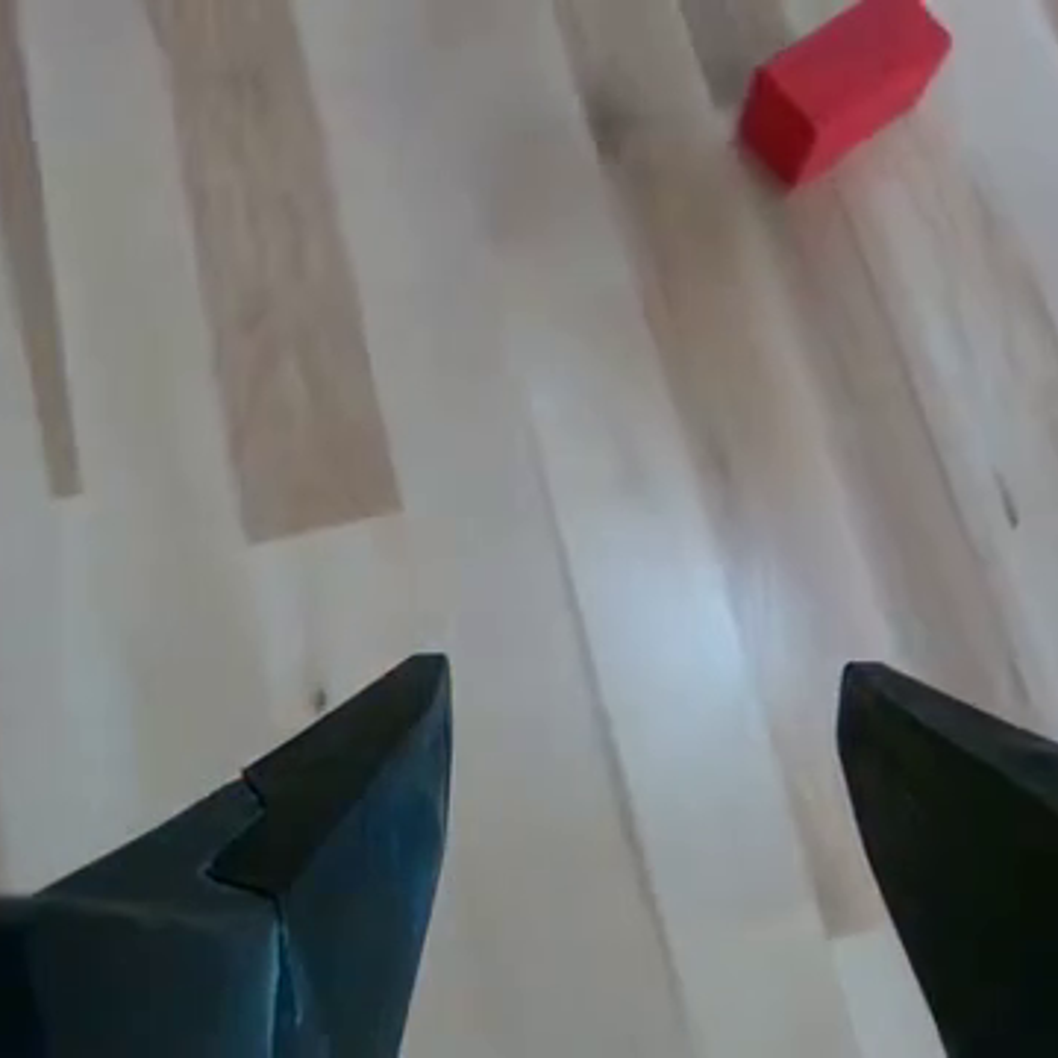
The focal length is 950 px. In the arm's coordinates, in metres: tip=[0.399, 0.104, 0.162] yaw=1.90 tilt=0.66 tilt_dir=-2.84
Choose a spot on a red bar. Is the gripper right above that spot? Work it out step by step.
Red bar: pixel (844, 83)
Spot straight below the gripper: (586, 773)
Error right in the image ≈ 0.080 m
Error up in the image ≈ 0.205 m
Image right, in the arm's axes = (cos(yaw), sin(yaw)) = (cos(1.90), sin(1.90)) = (-0.323, 0.946)
Image up, in the arm's axes = (-sin(yaw), cos(yaw)) = (-0.946, -0.323)
Move = error right × image right + error up × image up = 0.080 × (-0.323, 0.946) + 0.205 × (-0.946, -0.323) = (-0.220, 0.009) m
Goal = tip + move = (0.399, 0.104) + (-0.220, 0.009) = (0.179, 0.113) m
Length of the move = √((-0.220)² + 0.009²) = 0.220 m
Lined up (within 0.02 m)? 0.220 ≥ 0.02, so no
